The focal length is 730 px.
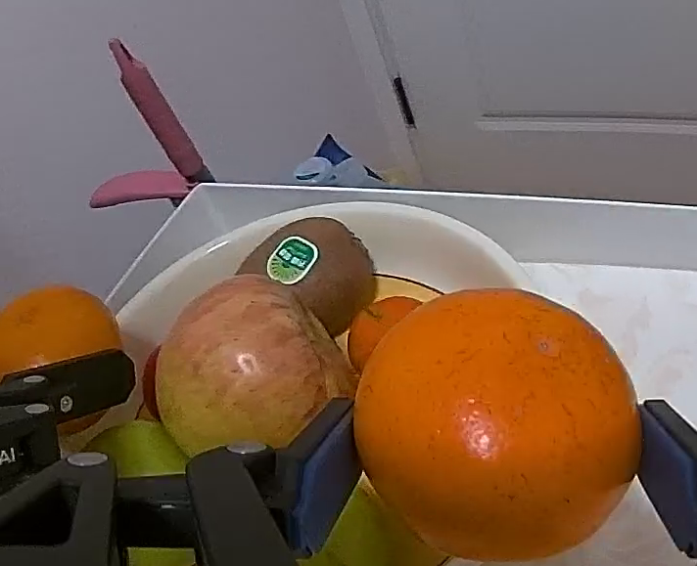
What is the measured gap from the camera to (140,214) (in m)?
0.964

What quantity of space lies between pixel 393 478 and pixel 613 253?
7.72 inches

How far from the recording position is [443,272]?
301 millimetres

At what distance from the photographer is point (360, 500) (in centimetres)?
20.5

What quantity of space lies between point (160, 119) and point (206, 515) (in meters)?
0.460

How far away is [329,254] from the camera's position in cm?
29.9

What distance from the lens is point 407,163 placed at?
1.524 meters

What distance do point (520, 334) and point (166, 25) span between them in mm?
954

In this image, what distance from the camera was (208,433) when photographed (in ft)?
0.737

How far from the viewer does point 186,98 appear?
3.319 ft

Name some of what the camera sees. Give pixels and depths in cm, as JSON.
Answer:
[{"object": "bowl", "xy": [436, 227], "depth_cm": 29.9}]

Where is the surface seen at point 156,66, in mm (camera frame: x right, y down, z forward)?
(-273, -290, 953)

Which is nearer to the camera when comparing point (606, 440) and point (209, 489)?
point (209, 489)

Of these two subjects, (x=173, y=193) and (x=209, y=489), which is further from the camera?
(x=173, y=193)

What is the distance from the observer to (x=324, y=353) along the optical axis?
9.13 inches

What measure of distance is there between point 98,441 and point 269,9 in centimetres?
101.9

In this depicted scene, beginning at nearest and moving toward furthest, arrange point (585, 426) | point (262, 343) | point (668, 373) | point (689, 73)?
point (585, 426) < point (262, 343) < point (668, 373) < point (689, 73)

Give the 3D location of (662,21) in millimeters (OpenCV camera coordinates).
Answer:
(500, -429, 1056)
